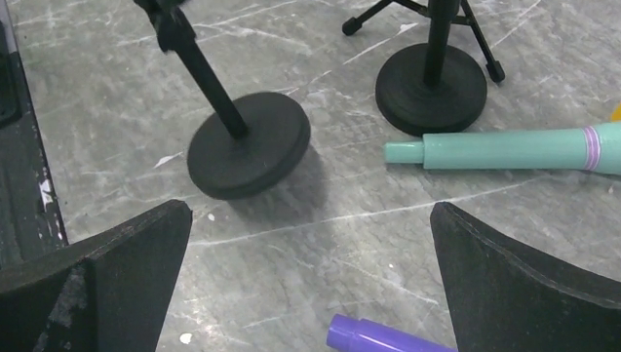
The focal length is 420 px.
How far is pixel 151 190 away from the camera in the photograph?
1.407ft

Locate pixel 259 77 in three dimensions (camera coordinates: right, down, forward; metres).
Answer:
(-0.056, -0.110, 0.470)

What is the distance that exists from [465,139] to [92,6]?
0.519 metres

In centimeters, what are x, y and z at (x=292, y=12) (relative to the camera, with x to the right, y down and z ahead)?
(-2.1, -19.9, 50.7)

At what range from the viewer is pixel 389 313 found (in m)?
0.343

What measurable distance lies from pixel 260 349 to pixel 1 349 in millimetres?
301

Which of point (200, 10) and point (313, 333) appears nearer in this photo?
point (313, 333)

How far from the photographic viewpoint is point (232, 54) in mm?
493

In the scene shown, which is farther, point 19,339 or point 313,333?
point 313,333

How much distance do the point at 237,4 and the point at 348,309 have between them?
1.287 ft

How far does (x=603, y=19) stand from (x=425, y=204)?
291 mm

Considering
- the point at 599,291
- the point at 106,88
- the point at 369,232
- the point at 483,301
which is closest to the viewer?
the point at 599,291

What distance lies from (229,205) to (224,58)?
7.36 inches

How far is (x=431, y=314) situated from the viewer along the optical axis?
0.338 m

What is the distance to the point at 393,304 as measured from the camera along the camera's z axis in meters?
0.345

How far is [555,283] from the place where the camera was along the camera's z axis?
7.6 cm

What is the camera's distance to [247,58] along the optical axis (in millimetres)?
485

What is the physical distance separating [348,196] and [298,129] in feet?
0.272

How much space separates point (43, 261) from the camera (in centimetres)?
9.5

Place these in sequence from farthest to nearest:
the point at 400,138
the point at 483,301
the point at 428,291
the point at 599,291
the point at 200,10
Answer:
the point at 200,10 → the point at 400,138 → the point at 428,291 → the point at 483,301 → the point at 599,291

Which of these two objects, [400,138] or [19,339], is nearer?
[19,339]

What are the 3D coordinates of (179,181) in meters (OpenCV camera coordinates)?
(-0.130, 0.005, 0.427)

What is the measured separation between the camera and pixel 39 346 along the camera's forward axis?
77 mm
